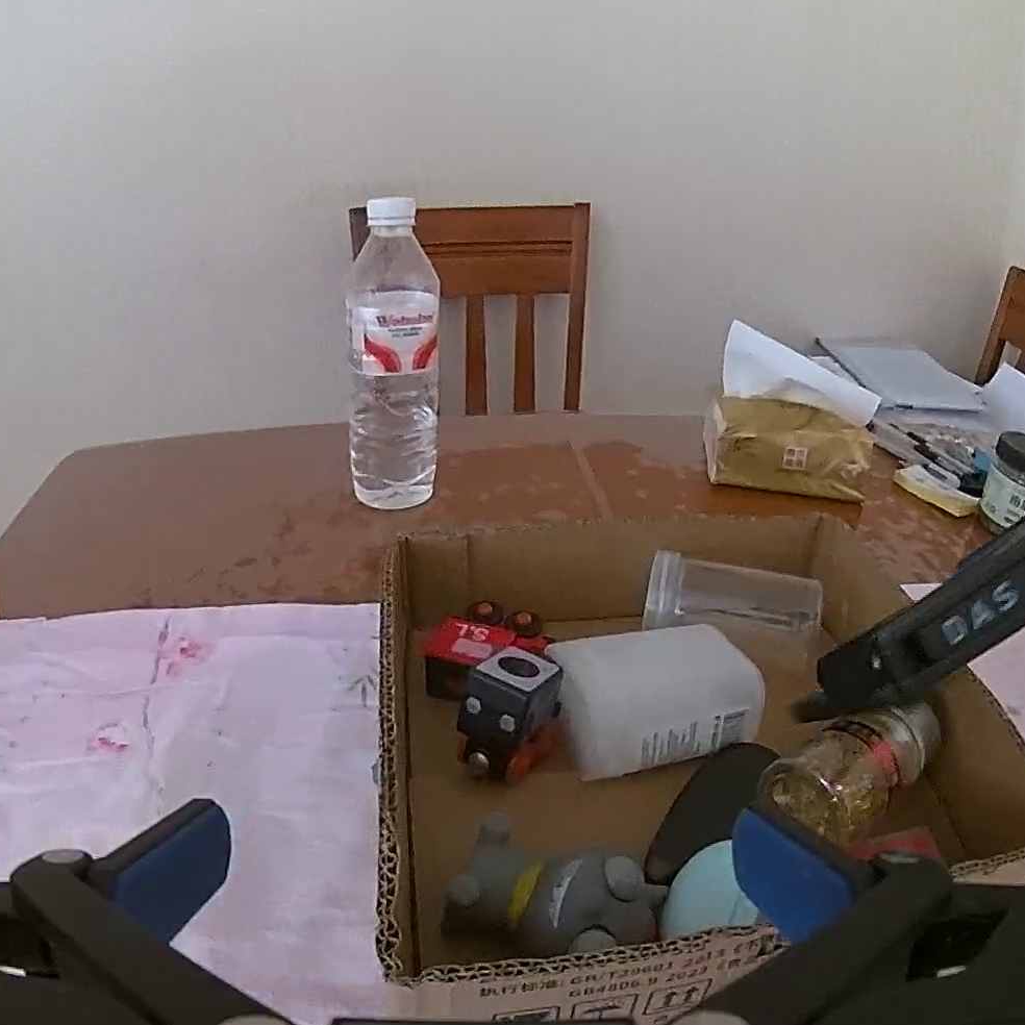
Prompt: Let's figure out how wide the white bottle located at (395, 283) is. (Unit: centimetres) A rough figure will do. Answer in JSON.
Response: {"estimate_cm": 6}

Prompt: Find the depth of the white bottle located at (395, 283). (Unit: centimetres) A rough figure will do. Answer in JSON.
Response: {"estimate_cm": 47}

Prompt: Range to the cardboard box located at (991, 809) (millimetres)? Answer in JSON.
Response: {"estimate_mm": 270}

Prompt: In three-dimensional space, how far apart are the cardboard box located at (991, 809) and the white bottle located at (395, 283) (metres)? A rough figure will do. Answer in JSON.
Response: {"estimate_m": 0.45}

